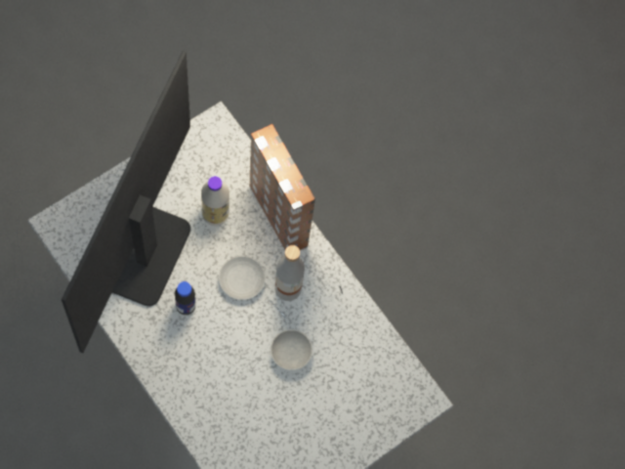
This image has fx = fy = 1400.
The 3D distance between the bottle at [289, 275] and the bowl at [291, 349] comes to 0.19 m.
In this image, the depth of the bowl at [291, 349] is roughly 3.06 m.
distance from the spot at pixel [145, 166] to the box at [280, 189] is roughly 0.28 m
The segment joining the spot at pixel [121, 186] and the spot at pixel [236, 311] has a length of 0.51 m.
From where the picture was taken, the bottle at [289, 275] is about 2.96 m away.
